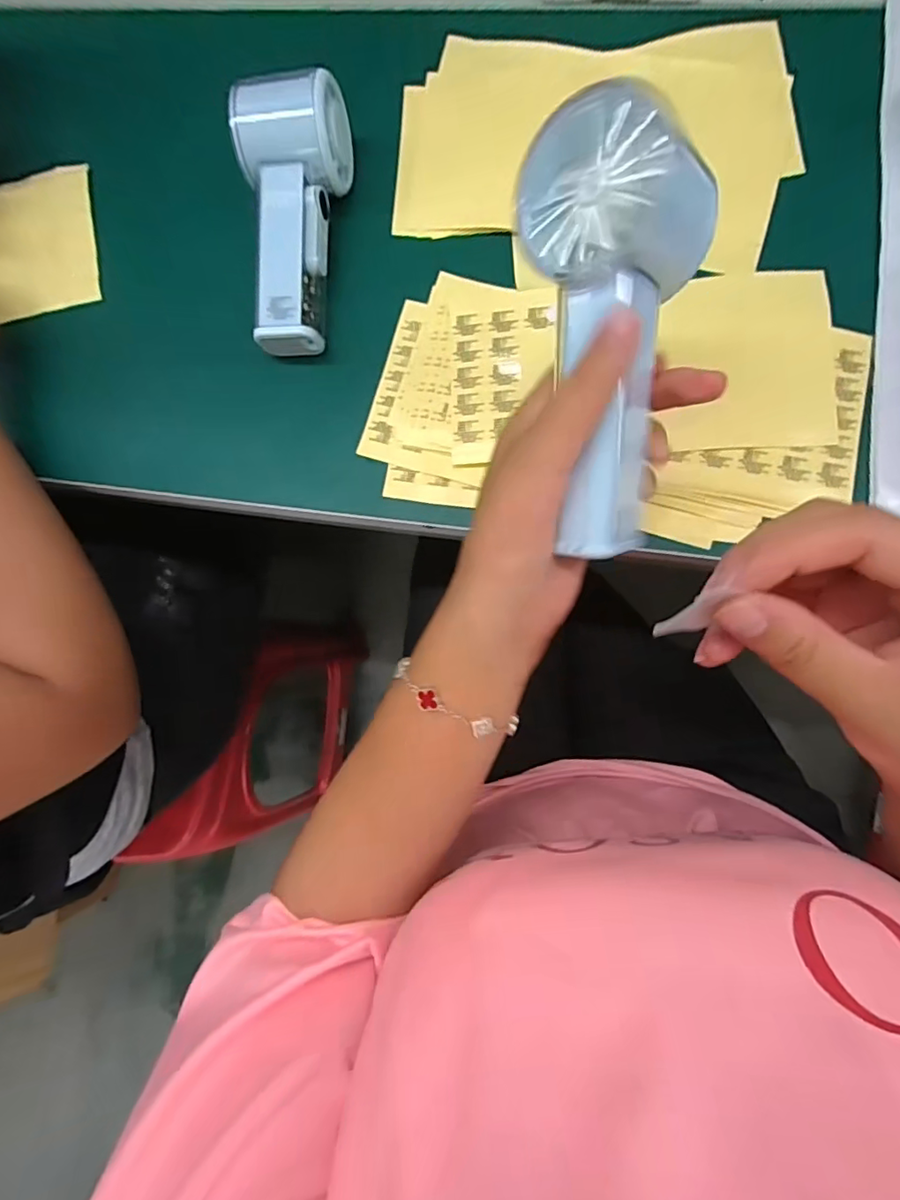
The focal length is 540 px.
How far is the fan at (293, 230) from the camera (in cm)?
32.6
